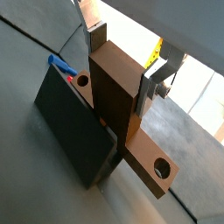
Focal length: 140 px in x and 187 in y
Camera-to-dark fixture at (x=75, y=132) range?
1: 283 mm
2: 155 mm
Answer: 2
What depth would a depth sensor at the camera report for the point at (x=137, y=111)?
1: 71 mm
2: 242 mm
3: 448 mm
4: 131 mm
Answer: 4
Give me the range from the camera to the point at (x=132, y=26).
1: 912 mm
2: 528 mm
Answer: 1
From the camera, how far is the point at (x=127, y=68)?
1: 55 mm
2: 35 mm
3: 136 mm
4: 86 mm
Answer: 3
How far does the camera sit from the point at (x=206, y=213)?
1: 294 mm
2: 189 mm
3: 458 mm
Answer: 1
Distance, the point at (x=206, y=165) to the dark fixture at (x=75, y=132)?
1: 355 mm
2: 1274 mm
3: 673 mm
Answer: 1
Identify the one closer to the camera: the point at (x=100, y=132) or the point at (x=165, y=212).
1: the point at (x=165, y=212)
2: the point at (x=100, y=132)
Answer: 2
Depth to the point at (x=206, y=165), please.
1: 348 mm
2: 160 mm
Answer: 1
